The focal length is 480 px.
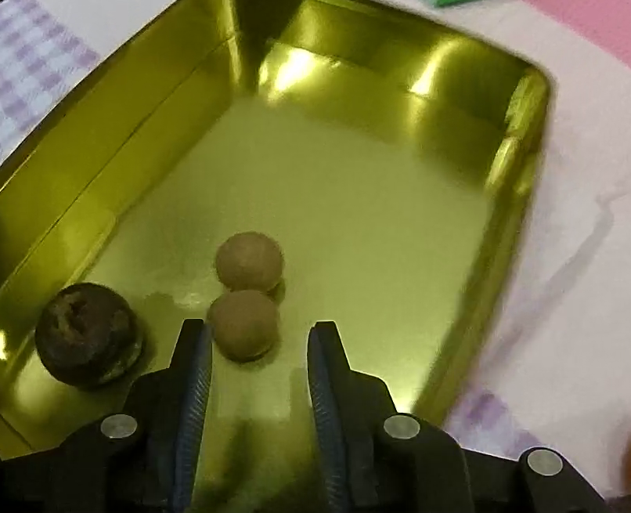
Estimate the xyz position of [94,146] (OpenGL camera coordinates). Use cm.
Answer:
(-10.0, 4.9, -19.9)

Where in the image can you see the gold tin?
[513, 181]

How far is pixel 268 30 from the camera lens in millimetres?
241

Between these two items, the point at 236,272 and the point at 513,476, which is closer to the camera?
the point at 513,476

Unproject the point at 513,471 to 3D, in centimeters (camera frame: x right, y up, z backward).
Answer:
(3.6, -3.9, -7.5)

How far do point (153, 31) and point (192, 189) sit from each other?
7.6 centimetres

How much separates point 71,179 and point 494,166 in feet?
0.644

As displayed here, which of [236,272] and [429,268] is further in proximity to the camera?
[429,268]

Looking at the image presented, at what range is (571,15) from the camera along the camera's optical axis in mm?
286

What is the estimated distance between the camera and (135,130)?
22.1 cm

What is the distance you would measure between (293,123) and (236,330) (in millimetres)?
111

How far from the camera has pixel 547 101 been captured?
174 millimetres

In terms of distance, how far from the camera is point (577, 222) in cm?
20.6

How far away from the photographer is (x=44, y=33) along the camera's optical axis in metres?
0.266

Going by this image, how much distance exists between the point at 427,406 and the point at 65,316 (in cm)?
13.2

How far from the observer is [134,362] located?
0.170 m

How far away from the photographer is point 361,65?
236 millimetres

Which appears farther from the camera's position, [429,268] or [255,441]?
[429,268]
